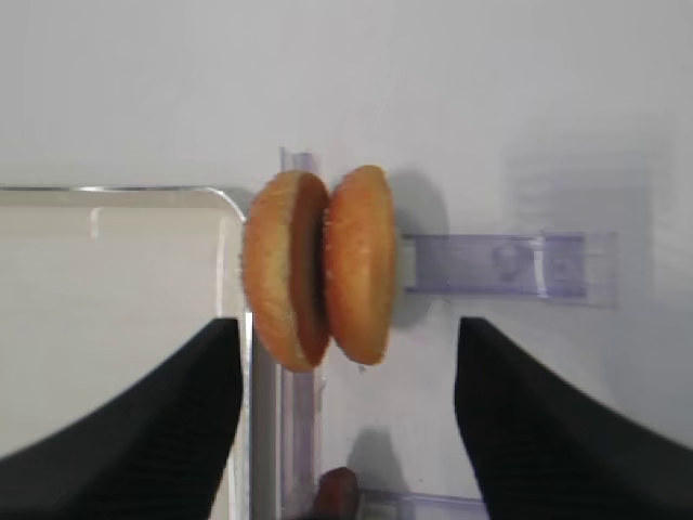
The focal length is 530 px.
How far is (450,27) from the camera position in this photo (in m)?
0.300

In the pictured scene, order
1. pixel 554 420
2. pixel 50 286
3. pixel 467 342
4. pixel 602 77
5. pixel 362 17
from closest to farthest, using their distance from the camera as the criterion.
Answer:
pixel 554 420 < pixel 467 342 < pixel 602 77 < pixel 362 17 < pixel 50 286

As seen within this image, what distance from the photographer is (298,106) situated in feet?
1.041

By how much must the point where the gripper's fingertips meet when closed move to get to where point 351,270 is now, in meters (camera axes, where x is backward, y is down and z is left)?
(-0.094, -0.014, -0.001)

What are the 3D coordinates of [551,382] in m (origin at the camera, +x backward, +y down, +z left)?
(-0.088, 0.023, -0.033)

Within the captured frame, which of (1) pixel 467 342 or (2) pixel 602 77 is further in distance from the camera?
(2) pixel 602 77

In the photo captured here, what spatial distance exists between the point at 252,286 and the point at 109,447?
14.2 centimetres

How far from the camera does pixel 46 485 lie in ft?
0.190

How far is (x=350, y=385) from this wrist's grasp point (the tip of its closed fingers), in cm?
19.7

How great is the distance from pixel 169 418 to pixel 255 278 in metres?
0.131

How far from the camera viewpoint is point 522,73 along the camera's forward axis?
293mm

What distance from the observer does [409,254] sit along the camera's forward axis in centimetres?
29.8

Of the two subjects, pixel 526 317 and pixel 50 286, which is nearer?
pixel 526 317

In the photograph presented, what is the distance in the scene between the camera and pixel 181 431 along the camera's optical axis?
0.073 m

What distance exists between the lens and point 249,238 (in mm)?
215

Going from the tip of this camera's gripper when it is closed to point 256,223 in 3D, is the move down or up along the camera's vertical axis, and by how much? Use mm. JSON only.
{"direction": "up", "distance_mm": 33}

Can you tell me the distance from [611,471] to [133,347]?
0.320m

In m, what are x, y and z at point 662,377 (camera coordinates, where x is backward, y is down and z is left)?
(-0.282, 0.071, -0.165)

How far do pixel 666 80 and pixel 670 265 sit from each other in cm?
9.7

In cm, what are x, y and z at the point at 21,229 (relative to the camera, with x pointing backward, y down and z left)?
(-34.7, -0.9, 21.4)

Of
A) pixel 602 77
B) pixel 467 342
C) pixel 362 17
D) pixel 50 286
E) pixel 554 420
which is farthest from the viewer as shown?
pixel 50 286

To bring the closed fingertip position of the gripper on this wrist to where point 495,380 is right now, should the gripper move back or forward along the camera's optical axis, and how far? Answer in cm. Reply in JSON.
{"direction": "back", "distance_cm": 3.1}

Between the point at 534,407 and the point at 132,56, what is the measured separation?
0.336 metres

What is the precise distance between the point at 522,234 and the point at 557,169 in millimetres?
40

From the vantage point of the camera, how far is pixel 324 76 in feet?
1.032

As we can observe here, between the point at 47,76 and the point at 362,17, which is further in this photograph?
the point at 47,76

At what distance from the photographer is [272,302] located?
0.677 feet
